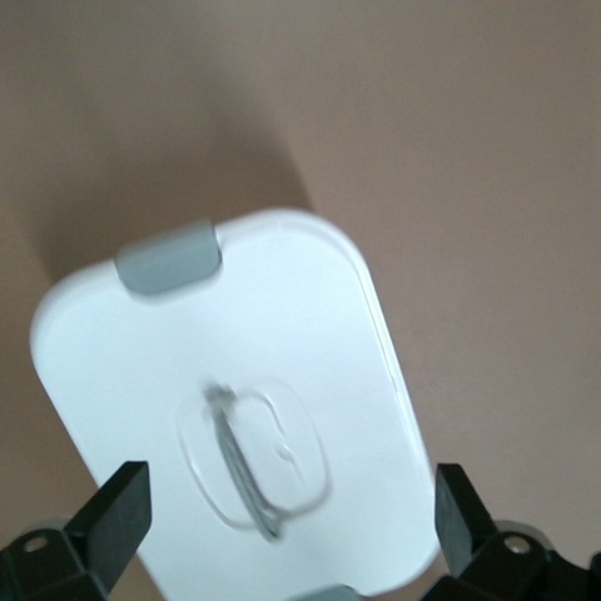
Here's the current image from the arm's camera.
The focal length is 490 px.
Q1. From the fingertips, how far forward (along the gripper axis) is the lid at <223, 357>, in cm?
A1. about 16.3 centimetres

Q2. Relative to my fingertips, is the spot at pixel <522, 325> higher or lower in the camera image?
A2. higher

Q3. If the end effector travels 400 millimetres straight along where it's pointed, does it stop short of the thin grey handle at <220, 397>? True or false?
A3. false

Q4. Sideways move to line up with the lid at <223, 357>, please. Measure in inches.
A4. left by 2.2 inches

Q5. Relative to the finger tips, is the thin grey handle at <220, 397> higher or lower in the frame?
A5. higher

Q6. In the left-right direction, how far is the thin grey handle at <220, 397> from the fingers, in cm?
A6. left by 6.1 centimetres

